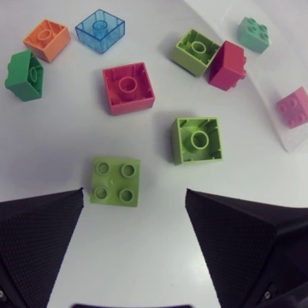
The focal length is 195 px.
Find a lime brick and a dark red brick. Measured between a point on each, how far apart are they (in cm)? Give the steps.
Lime brick: pixel (116, 180), depth ~ 12.5 cm
Dark red brick: pixel (226, 65), depth ~ 13.2 cm
Gap across the image ~ 11.9 cm
Depth gap = 13.2 - 12.5 = 0.7 cm
Straight-line distance = sqrt(gap across the image**2 + depth gap**2) = sqrt(11.9**2 + 0.7**2) = 11.9 cm
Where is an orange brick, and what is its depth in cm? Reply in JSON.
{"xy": [45, 38], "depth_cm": 13.9}
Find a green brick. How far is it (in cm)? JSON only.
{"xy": [25, 74], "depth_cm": 12.2}
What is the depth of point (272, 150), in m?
0.154
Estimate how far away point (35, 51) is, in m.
0.146
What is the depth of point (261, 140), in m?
0.155
